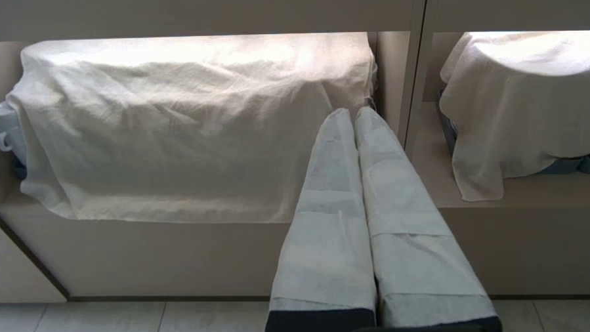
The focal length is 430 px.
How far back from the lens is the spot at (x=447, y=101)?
87.4 cm
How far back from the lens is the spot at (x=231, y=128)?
84.0 cm
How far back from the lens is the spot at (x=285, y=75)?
82.3 cm
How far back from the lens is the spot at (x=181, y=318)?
116.0 cm
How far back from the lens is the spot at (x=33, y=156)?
90.0 cm
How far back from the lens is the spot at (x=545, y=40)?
77.4 cm
